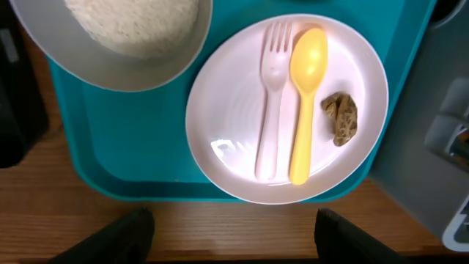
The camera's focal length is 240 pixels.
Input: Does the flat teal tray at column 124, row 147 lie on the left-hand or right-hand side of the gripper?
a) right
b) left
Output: b)
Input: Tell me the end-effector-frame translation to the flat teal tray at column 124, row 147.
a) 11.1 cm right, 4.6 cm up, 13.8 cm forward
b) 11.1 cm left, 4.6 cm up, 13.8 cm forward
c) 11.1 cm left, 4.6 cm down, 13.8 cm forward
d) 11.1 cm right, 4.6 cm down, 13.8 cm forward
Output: c)
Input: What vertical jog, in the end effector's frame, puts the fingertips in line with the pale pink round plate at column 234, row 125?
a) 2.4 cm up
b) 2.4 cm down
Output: b)
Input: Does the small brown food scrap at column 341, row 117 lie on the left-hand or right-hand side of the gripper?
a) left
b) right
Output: b)
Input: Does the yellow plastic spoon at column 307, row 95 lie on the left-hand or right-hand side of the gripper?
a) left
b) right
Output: b)
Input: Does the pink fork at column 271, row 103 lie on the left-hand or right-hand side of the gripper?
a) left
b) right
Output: b)
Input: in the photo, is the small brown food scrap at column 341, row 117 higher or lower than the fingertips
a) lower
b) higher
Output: b)
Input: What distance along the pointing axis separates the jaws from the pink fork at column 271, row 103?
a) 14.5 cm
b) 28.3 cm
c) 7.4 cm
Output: a)
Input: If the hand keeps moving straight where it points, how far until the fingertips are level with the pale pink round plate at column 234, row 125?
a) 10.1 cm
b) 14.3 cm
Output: b)
